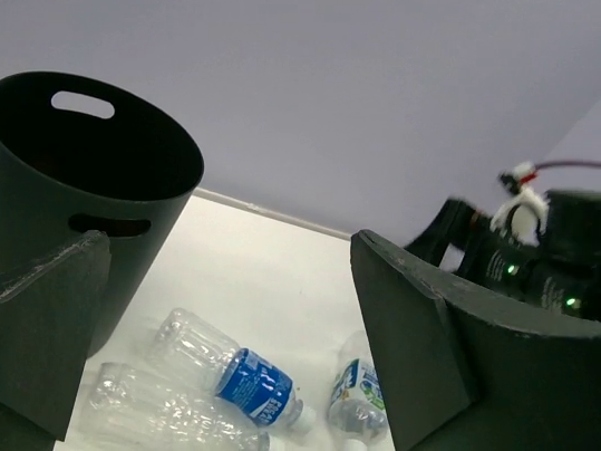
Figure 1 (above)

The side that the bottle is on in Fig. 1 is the left.
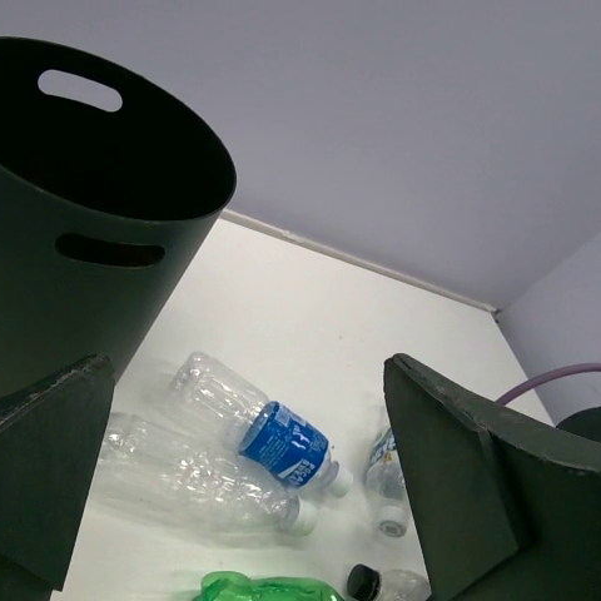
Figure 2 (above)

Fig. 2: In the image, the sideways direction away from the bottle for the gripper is right.
